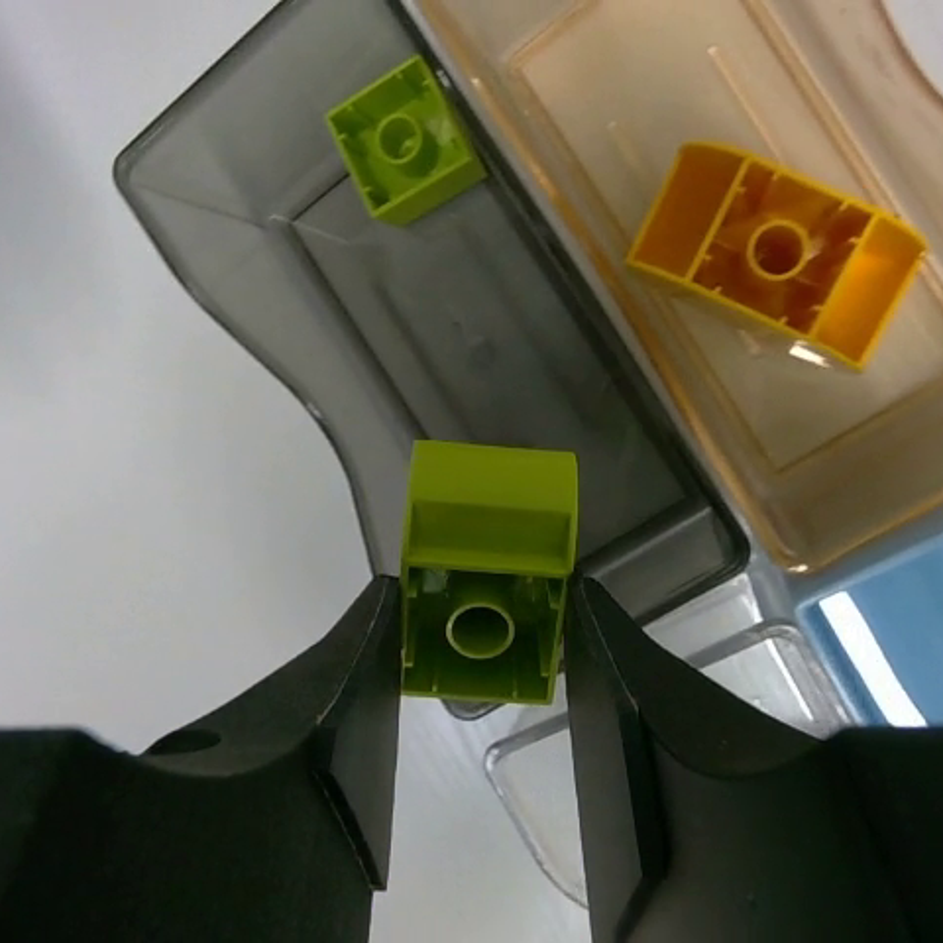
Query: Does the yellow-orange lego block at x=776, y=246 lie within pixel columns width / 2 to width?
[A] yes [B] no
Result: [A]
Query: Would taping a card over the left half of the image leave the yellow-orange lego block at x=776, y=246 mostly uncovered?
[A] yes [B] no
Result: [A]
